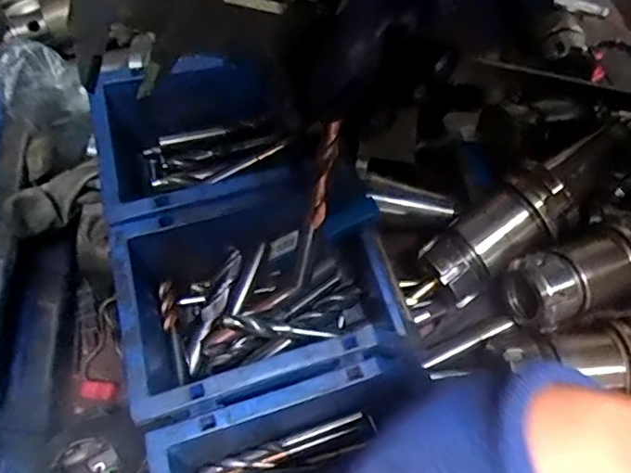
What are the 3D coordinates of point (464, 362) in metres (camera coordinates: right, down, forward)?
(0.097, 0.081, 0.370)

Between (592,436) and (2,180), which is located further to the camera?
(2,180)

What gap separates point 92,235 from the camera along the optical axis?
376 millimetres

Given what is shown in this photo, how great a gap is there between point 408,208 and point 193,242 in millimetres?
164

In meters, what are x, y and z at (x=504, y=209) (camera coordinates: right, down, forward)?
(0.127, -0.018, 0.383)

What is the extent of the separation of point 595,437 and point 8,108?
0.385 m

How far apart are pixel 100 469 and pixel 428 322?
225 mm

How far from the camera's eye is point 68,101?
1.356ft

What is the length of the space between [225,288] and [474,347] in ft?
0.552

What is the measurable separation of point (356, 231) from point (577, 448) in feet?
0.648

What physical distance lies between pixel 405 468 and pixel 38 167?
0.990 ft

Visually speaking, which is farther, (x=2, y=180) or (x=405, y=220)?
(x=405, y=220)

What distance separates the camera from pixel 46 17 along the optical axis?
1.447 ft

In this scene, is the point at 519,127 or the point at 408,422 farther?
the point at 519,127

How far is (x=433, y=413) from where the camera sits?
7.61 inches

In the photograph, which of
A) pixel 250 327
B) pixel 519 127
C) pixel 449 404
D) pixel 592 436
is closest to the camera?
pixel 592 436

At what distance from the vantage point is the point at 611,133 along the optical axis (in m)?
0.398

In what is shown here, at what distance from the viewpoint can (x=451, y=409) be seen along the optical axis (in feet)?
0.628

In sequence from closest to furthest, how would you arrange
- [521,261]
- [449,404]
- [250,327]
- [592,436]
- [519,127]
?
[592,436], [449,404], [250,327], [521,261], [519,127]

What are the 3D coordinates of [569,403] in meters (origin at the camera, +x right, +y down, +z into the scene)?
(0.081, 0.054, 0.181)

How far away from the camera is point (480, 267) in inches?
14.86

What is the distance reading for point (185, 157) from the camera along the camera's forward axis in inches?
15.52

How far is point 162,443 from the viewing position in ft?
0.927
